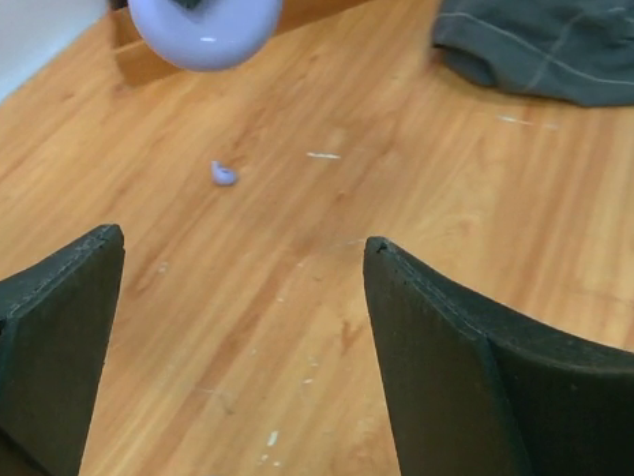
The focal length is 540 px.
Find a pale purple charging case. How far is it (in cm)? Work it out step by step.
Location: (213, 36)
Edge pixels: (128, 0), (281, 2)
Span in the image = sqrt((281 - 128)^2 + (2 - 0)^2) = 153 px
True span ≈ 4.8 cm
Distance from the camera = focal length * true span / span in the image = 540 * 4.8 / 153 = 16.9 cm
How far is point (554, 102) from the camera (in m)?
0.409
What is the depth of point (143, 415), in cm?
33.1
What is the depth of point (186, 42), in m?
0.167
